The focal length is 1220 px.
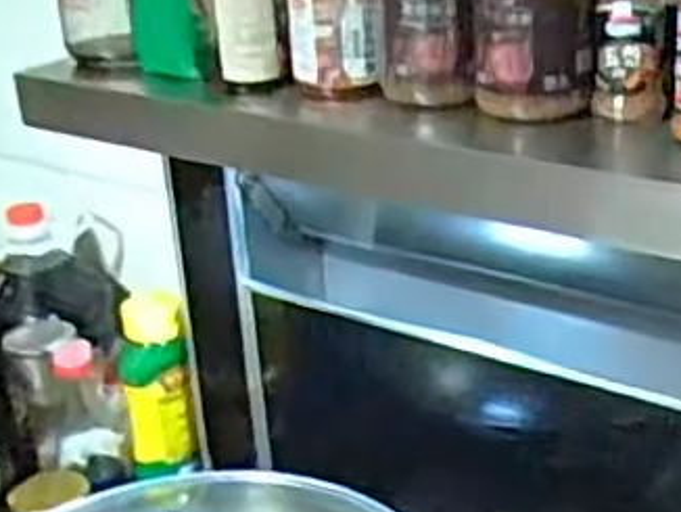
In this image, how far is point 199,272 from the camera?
991 millimetres

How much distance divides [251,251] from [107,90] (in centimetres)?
18.1

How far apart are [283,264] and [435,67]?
0.329 meters

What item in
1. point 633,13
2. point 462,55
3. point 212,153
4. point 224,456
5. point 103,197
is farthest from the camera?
point 103,197

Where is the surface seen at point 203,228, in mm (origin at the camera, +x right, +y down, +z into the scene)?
(-107, -21, 971)

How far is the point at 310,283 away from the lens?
101.7 centimetres

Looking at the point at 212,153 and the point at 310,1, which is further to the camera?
the point at 212,153

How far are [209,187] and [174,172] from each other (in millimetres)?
31

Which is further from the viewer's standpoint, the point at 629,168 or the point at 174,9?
the point at 174,9

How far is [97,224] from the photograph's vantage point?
47.80 inches

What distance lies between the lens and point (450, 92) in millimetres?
703

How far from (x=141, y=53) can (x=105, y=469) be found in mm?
412

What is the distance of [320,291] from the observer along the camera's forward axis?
1025 mm

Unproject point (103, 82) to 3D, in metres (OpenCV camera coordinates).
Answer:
(-0.161, -0.118, 0.848)

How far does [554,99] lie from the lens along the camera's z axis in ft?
2.167

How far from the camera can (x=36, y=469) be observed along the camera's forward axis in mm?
1126

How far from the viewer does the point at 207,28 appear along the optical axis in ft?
2.517

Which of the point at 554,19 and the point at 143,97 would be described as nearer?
the point at 554,19

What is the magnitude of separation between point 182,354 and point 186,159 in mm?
208

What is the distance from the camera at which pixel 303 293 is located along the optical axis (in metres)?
1.009

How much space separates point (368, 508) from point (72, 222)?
1.776ft

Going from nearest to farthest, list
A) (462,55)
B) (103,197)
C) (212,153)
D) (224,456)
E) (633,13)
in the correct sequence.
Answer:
(633,13)
(462,55)
(212,153)
(224,456)
(103,197)

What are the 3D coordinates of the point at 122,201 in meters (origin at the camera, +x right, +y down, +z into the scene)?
(-0.214, -0.053, 1.220)
